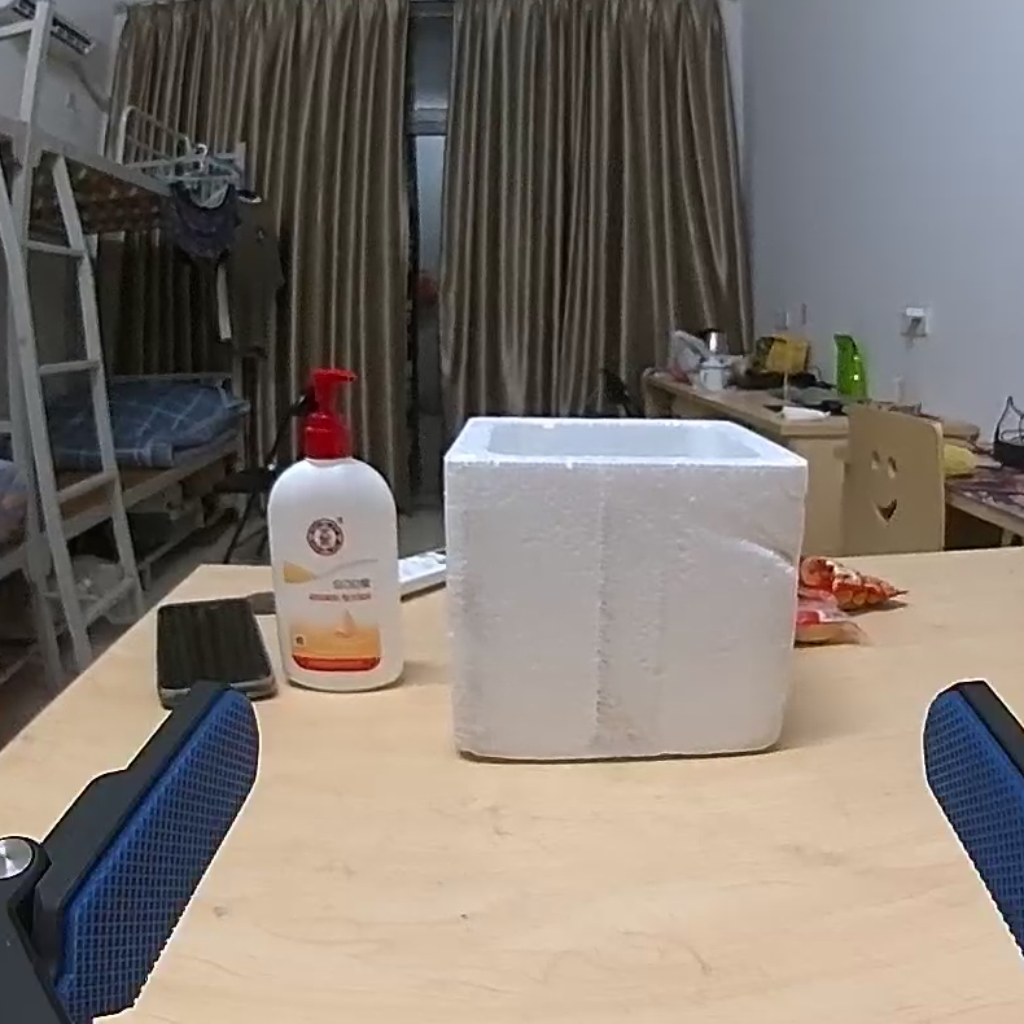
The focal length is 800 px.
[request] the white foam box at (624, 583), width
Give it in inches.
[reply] 6.8 in
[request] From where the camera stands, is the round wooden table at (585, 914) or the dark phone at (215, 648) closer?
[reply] the round wooden table
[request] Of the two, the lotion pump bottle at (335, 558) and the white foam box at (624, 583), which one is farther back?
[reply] the lotion pump bottle
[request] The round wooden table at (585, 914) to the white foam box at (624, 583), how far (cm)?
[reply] 15.7 cm
